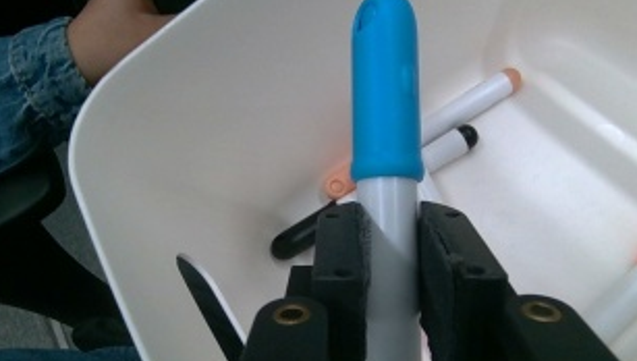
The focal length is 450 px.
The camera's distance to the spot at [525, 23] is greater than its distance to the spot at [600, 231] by 4 cm.
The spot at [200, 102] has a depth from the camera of 18 cm.
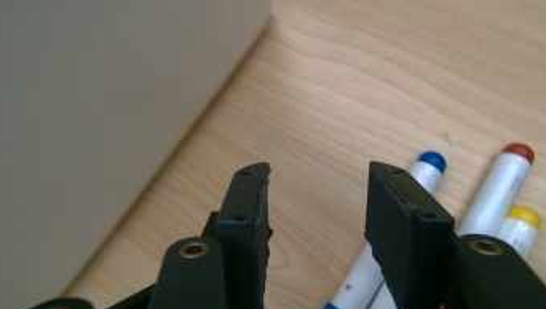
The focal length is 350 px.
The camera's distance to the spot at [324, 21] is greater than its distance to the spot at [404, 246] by 15 cm.
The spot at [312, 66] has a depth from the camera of 21 cm.
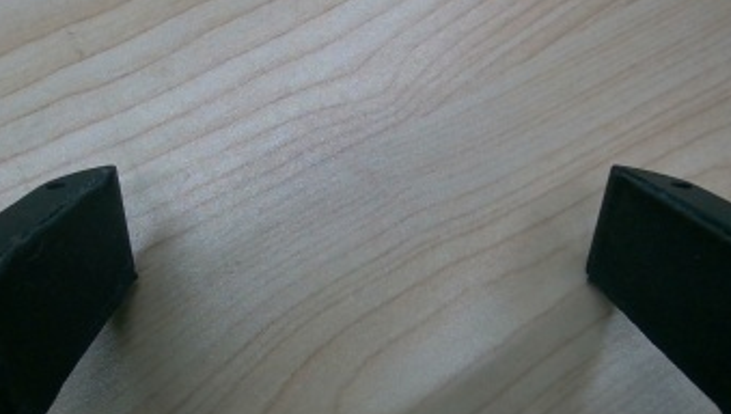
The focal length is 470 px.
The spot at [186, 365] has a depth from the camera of 10 cm.
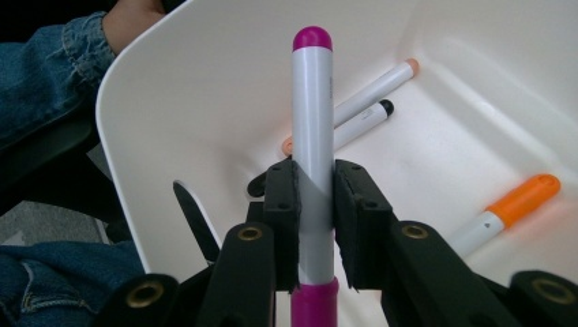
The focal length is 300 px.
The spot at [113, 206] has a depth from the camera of 43 cm.
